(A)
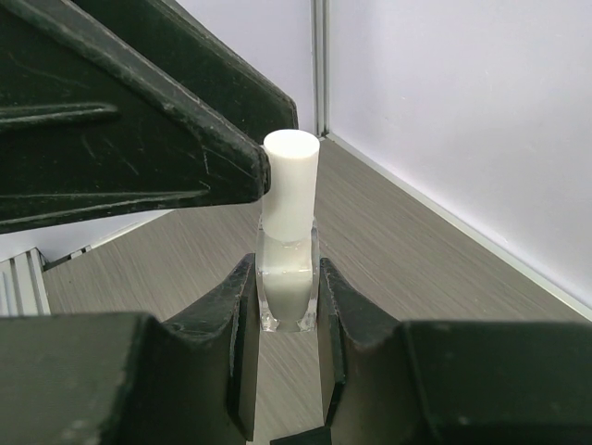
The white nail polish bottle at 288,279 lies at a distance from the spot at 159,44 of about 9 cm.
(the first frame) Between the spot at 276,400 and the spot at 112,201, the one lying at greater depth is the spot at 276,400.
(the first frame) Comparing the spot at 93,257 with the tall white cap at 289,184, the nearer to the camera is the tall white cap at 289,184.
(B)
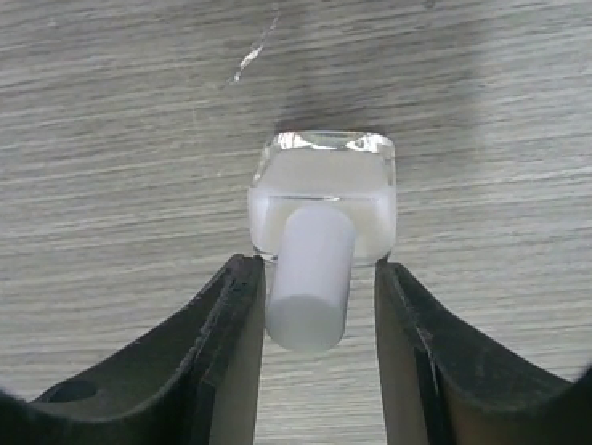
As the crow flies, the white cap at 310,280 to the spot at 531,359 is 11 cm.
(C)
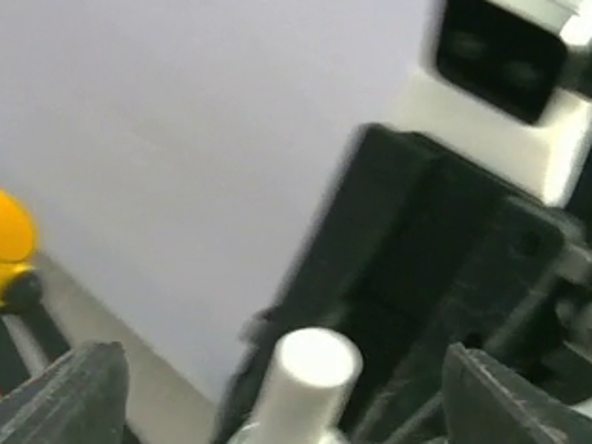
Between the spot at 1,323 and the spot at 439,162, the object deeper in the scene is the spot at 1,323.
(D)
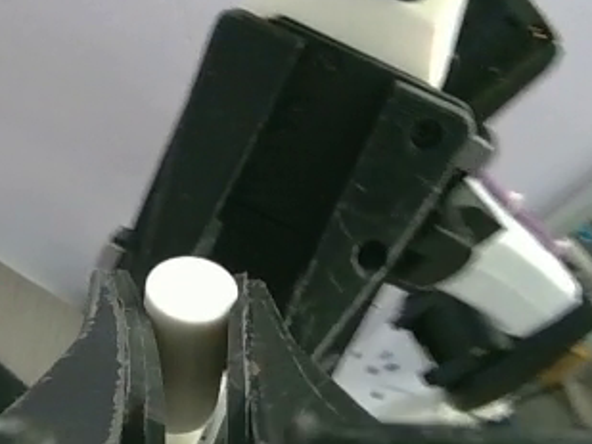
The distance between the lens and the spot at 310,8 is 21 cm.
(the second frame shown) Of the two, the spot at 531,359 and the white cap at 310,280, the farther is the spot at 531,359.
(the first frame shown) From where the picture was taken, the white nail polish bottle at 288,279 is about 11 cm away.
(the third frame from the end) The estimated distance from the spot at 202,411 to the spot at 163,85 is 11 cm.
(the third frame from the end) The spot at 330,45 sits 16 cm from the camera.
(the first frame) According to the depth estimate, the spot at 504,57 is 52 cm from the camera.
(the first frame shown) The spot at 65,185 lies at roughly 9 cm from the camera.
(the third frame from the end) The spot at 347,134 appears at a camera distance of 17 cm.
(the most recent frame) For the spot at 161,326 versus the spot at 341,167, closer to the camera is the spot at 161,326.
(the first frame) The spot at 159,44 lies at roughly 12 cm from the camera.
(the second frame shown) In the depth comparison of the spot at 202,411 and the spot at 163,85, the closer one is the spot at 202,411.
